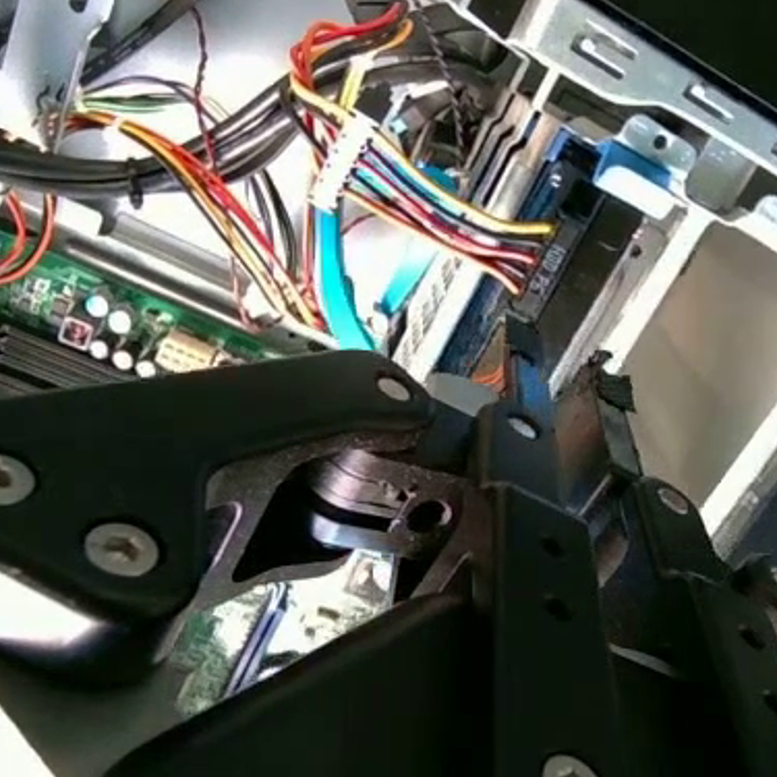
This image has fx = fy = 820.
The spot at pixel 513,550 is 262 millimetres above the table.
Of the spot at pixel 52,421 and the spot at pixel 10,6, the spot at pixel 10,6 is lower.
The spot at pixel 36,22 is 54 millimetres above the table.
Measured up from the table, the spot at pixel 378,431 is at 242 millimetres.
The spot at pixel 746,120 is 167 millimetres above the table.
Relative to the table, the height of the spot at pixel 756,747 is 283 millimetres.
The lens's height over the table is 334 millimetres.
